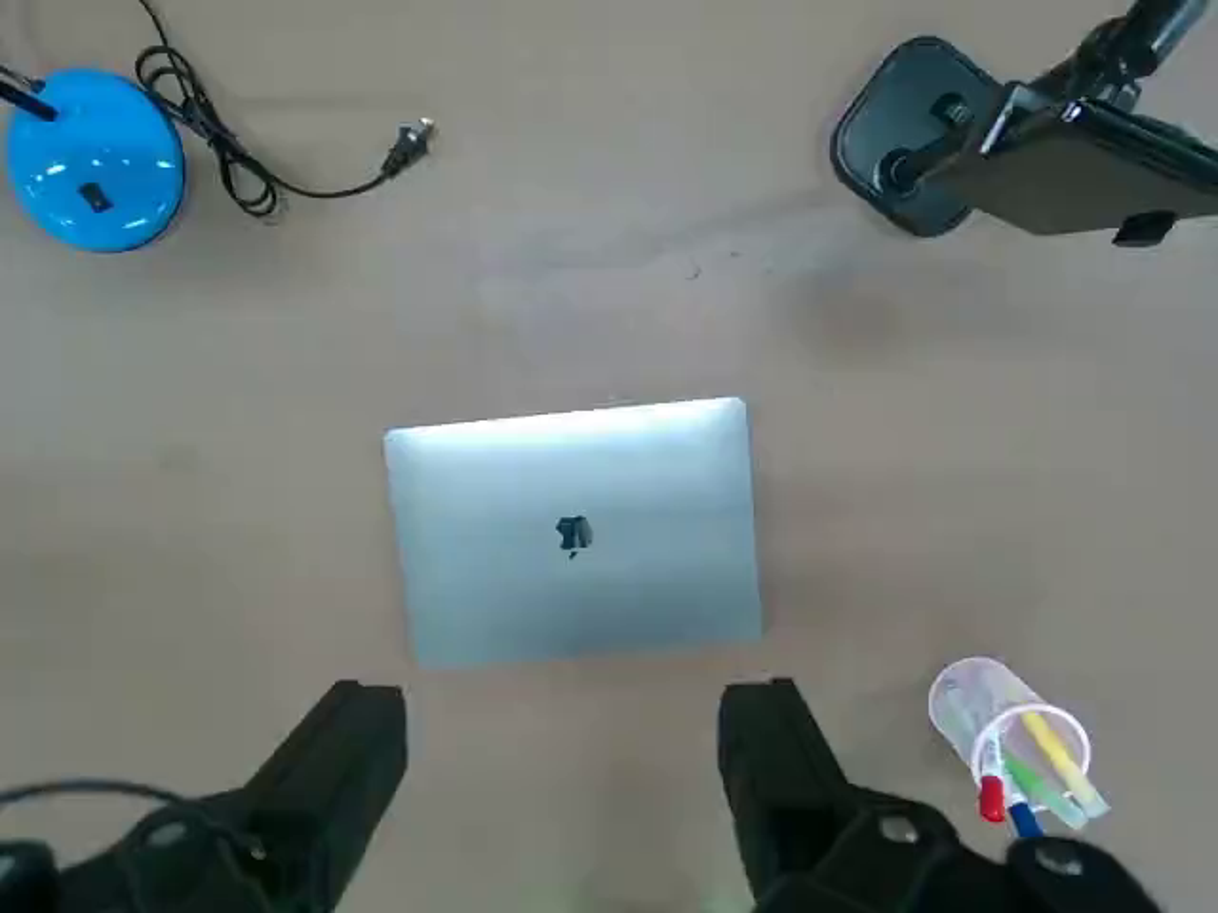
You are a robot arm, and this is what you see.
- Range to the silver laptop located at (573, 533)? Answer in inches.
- It's roughly 24.7 inches from the lens.
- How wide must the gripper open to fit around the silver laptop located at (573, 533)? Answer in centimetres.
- My estimate is 20.8 centimetres.
